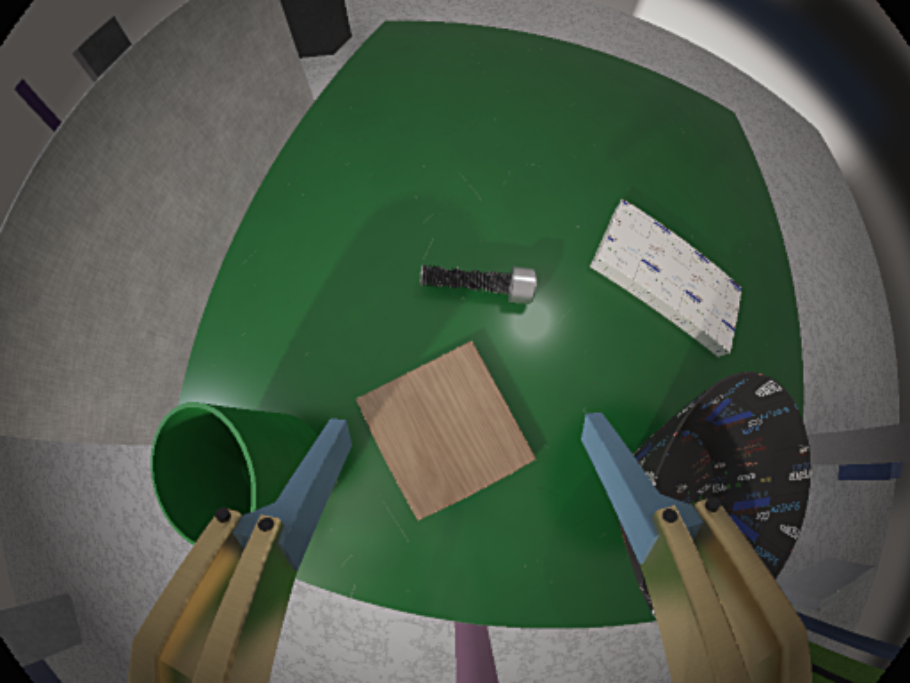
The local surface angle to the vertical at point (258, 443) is 0°.
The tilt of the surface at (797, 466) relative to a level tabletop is 73°.
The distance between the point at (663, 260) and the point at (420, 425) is 28.0 cm.
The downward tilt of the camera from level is 76°.
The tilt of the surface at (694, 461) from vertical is 90°.
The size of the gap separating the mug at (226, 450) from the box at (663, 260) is 29.4 cm.
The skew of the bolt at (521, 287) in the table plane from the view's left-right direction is 5°.
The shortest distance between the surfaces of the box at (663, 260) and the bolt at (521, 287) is 6.5 cm.
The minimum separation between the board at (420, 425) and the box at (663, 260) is 14.0 cm.
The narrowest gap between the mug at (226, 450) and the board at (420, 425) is 4.7 cm.
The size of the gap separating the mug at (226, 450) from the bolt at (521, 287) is 15.3 cm.
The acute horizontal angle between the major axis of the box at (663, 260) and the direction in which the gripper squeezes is 32°.
